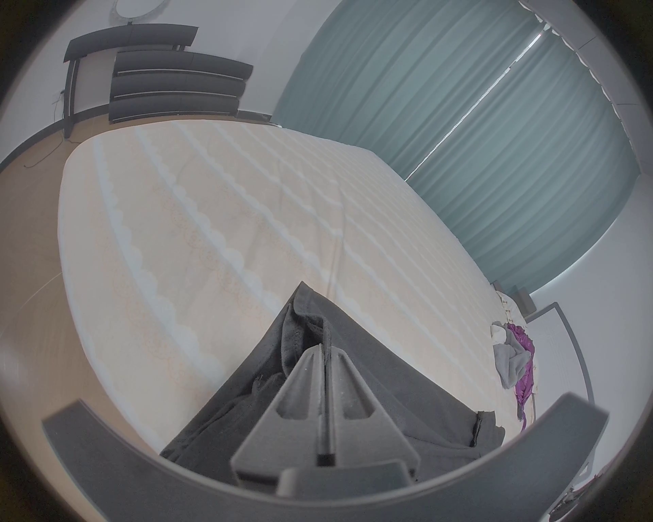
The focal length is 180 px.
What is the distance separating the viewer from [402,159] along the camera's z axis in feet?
4.32

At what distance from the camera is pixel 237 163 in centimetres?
25.1

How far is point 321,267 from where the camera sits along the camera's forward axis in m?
0.22

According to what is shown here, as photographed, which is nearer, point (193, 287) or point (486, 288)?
point (193, 287)

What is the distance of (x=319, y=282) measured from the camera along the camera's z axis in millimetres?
203

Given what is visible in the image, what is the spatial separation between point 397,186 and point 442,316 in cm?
71.7

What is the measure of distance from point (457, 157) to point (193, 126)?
1668 millimetres

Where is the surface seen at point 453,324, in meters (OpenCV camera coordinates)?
(0.293, 0.146, 0.335)

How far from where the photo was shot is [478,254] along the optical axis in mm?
1287

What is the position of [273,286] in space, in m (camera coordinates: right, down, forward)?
(-0.051, 0.026, 0.169)

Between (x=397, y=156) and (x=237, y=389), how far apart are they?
1.72m

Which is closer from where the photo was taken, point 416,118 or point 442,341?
point 442,341

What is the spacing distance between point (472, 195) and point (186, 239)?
69.09 inches

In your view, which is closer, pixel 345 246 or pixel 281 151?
pixel 345 246

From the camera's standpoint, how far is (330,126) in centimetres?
150.4

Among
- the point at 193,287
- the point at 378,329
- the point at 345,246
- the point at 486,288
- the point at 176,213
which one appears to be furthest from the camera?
the point at 486,288

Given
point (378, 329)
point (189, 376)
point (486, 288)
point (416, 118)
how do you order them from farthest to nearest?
point (416, 118), point (486, 288), point (378, 329), point (189, 376)

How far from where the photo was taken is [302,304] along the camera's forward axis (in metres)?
0.17

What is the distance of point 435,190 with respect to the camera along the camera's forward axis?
4.201ft

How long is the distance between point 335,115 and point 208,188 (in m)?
1.85

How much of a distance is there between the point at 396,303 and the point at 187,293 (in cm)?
26.8

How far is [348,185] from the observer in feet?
1.44

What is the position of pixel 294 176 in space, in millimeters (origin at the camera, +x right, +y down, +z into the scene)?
(-60, -163, 319)
